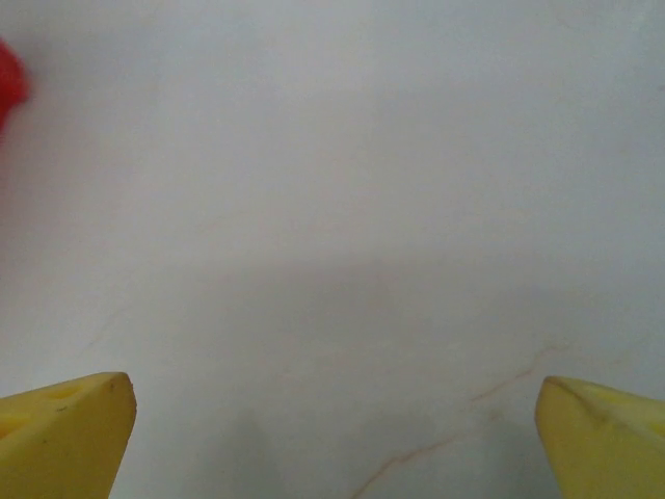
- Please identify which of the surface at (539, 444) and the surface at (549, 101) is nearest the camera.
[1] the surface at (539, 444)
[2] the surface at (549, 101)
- [1] the surface at (539, 444)
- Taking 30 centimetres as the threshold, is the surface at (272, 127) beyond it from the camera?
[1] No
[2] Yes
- [1] No
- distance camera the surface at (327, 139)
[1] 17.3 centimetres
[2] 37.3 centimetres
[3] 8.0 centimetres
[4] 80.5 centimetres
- [1] 17.3 centimetres
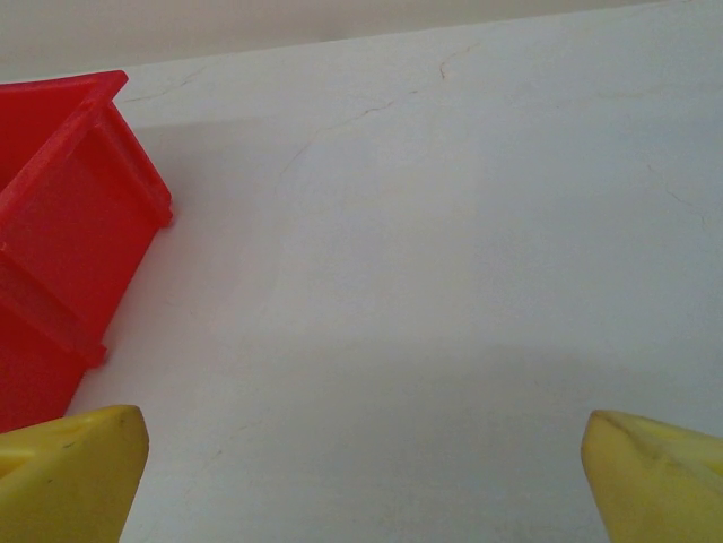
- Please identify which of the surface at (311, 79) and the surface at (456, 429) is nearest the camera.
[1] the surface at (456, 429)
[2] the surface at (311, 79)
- [1] the surface at (456, 429)
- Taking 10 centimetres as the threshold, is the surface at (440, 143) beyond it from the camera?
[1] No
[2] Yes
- [2] Yes
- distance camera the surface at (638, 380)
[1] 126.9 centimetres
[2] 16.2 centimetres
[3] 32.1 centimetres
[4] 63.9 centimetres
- [2] 16.2 centimetres
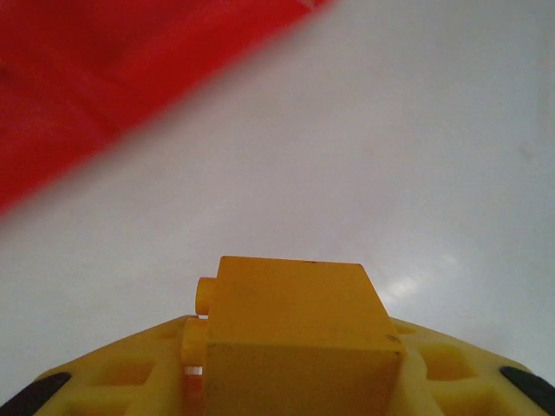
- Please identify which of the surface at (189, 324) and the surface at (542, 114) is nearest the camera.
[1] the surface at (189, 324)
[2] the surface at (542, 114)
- [1] the surface at (189, 324)
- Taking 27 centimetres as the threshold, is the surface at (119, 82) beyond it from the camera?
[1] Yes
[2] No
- [2] No
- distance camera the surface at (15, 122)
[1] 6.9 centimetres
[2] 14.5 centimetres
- [2] 14.5 centimetres
